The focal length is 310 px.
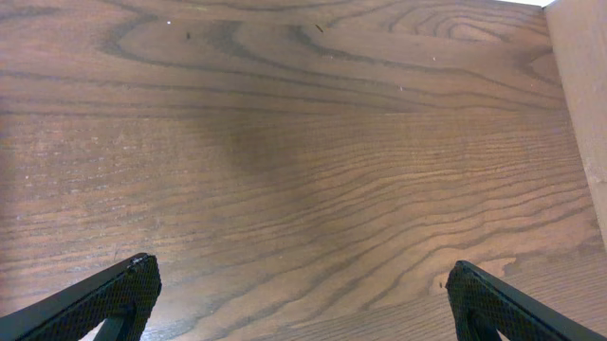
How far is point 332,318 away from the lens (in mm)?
274

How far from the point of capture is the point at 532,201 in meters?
0.373

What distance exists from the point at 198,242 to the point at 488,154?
337 millimetres

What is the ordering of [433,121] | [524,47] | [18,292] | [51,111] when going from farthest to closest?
1. [524,47]
2. [433,121]
3. [51,111]
4. [18,292]

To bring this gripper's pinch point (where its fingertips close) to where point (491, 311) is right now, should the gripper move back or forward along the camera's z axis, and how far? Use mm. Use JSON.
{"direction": "back", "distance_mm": 20}

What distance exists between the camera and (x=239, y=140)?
0.278 meters

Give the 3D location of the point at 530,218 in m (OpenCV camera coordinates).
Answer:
(0.277, 0.059, 0.367)

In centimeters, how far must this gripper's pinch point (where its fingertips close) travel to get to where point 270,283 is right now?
18.3

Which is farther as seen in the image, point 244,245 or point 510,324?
point 244,245

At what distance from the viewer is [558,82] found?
42.8 cm

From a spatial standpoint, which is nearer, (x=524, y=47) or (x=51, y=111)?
(x=51, y=111)

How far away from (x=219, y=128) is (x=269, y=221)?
9.4 centimetres

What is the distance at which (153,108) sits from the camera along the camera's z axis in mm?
261

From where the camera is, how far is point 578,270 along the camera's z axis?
0.376m

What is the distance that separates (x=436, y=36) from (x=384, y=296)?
0.307 metres

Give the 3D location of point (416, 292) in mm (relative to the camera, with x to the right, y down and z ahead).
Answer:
(115, 122, 304)

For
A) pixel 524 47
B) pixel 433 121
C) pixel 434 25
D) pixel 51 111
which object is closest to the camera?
pixel 51 111

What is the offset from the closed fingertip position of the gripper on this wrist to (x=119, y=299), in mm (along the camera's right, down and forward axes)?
(-46, -2, -17)

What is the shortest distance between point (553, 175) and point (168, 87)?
0.465m

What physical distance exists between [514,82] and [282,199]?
35.1cm

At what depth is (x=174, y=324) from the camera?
237 mm

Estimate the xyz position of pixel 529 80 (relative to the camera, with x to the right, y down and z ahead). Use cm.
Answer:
(30.8, -11.9, 41.0)

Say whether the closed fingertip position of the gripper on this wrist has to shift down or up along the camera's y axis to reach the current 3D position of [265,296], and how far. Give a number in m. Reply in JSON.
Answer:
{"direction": "down", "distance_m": 0.073}

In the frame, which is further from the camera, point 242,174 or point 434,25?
point 434,25

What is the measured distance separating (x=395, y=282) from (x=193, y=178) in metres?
0.214

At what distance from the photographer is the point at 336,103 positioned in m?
0.314

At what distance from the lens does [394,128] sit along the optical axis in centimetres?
33.0
